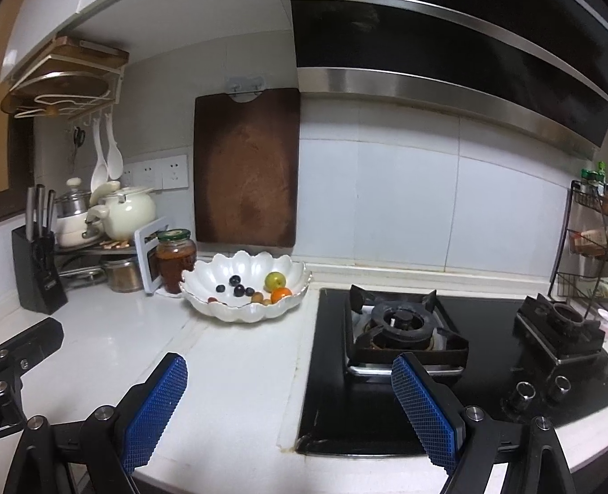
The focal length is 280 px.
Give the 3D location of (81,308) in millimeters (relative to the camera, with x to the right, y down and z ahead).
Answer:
(-558, 139, 518)

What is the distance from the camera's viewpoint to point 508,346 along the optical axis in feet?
1.396

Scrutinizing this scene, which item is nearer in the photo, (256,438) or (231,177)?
(256,438)

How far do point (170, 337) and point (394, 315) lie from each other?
1.354 ft

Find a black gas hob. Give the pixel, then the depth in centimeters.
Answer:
(443, 339), 40.1 centimeters

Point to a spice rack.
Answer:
[600,245]

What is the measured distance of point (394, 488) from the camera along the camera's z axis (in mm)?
201

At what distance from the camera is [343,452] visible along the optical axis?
0.249m

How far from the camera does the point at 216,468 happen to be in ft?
0.729

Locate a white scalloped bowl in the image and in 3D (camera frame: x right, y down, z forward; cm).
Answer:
[214,276], at (-22.0, 7.1, 65.3)

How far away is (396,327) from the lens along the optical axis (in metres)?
0.457

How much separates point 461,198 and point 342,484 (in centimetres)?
66.7

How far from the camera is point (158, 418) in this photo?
7.4 cm

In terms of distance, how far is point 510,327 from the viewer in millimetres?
491

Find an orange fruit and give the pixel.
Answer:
[282, 294]

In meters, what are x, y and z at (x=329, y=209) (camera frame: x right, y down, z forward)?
(0.062, -0.093, 0.678)

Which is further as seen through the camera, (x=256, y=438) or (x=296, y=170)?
(x=296, y=170)

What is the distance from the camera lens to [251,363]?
41.0 centimetres

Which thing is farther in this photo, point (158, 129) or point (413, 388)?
point (158, 129)

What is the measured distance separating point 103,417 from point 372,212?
0.667 metres

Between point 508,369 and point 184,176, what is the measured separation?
867 millimetres
